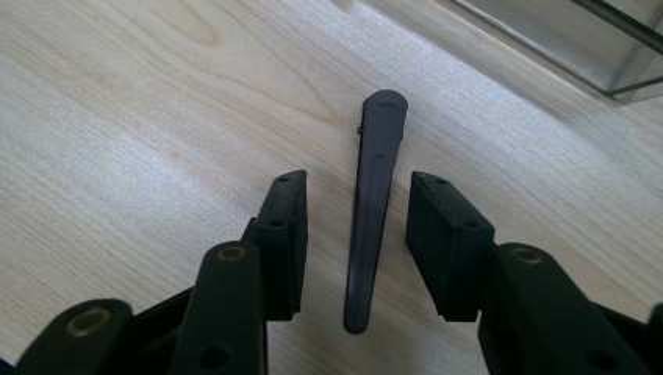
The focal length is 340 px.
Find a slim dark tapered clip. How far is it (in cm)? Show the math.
Position in the image: (385, 105)
Endpoints: (344, 325), (388, 91)
Apparent size = sqrt((388 - 344)^2 + (325 - 91)^2) = 238 px
True size: about 7.8 cm
Depth = focal length * true size / apparent size = 340 * 7.8 / 238 = 11.1 cm
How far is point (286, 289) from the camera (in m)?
0.074
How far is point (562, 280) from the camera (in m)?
0.061
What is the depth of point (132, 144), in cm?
11.7
